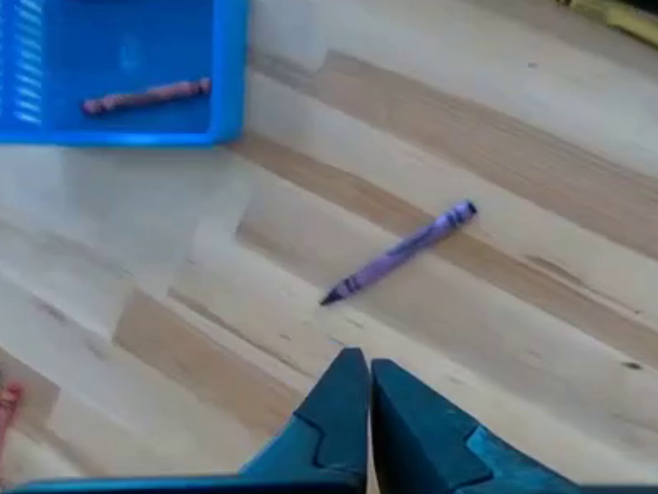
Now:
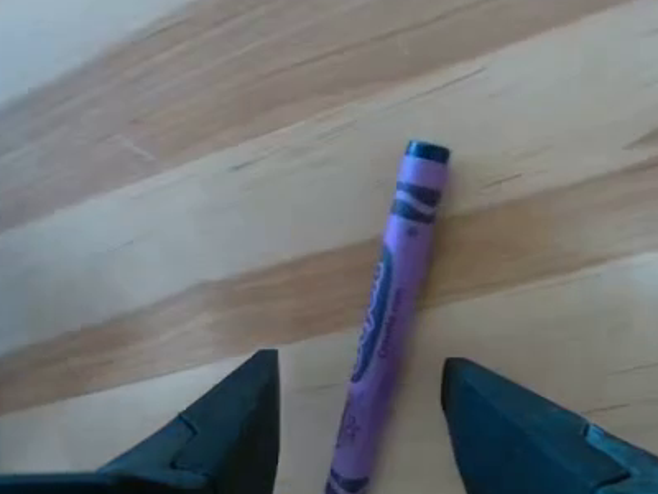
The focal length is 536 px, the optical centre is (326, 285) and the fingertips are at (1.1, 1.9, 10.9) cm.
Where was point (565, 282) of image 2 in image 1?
[476, 279]
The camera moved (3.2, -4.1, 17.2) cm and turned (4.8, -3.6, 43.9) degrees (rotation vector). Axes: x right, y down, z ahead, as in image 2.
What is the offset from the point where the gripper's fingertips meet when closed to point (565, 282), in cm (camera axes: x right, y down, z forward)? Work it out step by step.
Same point in image 1: (476, 279)
Lens distortion: small
Corrected for the turn = (476, 279) rotated by (-4.8, 3.6, -43.9) degrees = (478, 204)
Shift in x = 478 - 565 = -87 px
Pixels from centre = 478 - 326 = 152 px
Depth = (focal length * move right - pixels from centre * move ahead) / shift = (536 * 3.2 - 152 * 17.2) / (-87) = (1715.2 - 2614.4) / (-87) = -899.2 / (-87) = 10.3 cm
Right of the camera = (x - centre x) * depth / focal length = (565 - 326) * 10.3 / 536 = 4.6 cm
Down from the camera = (y - centre y) * depth / focal length = (282 - 285) * 10.3 / 536 = -0.1 cm
From the fingertips = (right, down, depth) - fingertips = (4.6, -0.1, 10.3) - (1.1, 1.9, 10.9) = (3.5, -2.0, -0.6) cm
Between the fingers? no
